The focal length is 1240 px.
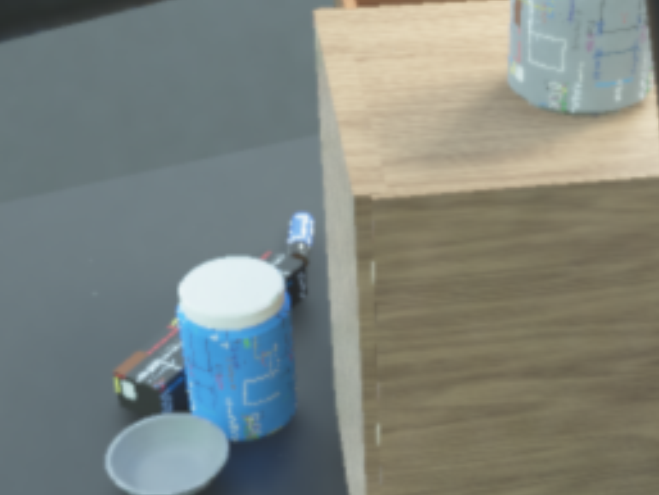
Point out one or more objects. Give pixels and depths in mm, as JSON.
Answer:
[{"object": "jar", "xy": [578, 11], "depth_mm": 641}, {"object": "bowl", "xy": [167, 457], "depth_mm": 950}]

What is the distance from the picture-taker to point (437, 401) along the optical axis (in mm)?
690

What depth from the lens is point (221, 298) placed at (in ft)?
3.006

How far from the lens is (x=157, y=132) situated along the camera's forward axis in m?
2.864

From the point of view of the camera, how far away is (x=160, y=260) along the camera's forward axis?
1185 millimetres

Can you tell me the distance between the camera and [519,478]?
2.392 feet

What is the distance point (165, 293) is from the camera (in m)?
1.139
